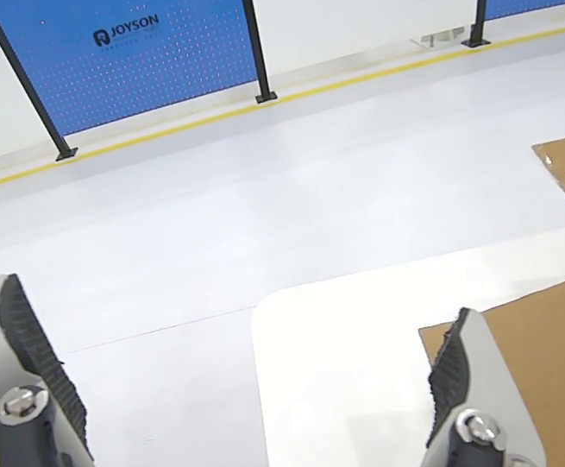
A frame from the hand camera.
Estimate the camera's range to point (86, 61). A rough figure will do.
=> 102 inches
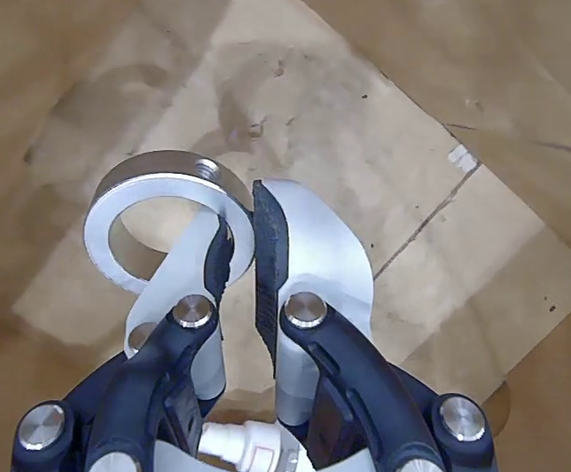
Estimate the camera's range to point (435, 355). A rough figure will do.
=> 10 inches
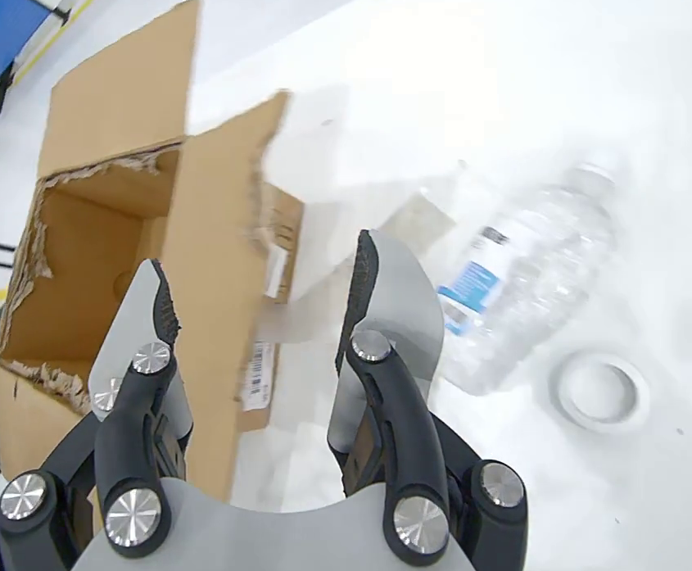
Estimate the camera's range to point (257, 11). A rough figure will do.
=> 64 inches
